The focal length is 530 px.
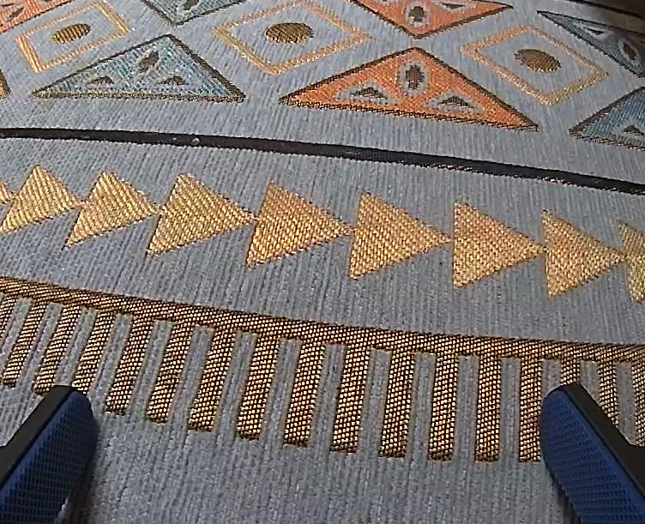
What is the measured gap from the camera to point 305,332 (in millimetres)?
118

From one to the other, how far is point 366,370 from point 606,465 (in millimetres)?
55

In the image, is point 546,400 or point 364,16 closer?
point 546,400

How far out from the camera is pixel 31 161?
15.1cm

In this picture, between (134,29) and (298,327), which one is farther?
(134,29)

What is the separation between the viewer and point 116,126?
160 millimetres

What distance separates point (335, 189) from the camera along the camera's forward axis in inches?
5.60

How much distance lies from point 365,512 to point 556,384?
0.051m

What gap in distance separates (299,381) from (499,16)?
0.178 meters

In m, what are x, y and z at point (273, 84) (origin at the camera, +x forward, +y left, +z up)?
(0.172, 0.017, 0.060)

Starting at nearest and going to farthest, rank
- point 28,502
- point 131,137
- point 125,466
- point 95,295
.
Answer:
1. point 28,502
2. point 125,466
3. point 95,295
4. point 131,137

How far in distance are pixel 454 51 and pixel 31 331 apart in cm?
16.9

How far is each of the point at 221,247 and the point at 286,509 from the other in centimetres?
6.6

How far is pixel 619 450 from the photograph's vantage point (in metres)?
0.074

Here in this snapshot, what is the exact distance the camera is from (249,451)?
4.03 inches

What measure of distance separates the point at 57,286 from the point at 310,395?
0.231 feet

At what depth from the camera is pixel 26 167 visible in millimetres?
149

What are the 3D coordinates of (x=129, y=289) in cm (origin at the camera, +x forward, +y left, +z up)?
(12.4, 4.7, -0.7)

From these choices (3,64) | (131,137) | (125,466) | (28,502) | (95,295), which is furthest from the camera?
(3,64)

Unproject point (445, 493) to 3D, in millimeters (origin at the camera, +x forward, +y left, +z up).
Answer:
(97, -25, -47)

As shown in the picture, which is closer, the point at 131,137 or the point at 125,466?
the point at 125,466

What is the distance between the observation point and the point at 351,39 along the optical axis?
0.621 ft

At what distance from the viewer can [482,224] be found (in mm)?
136
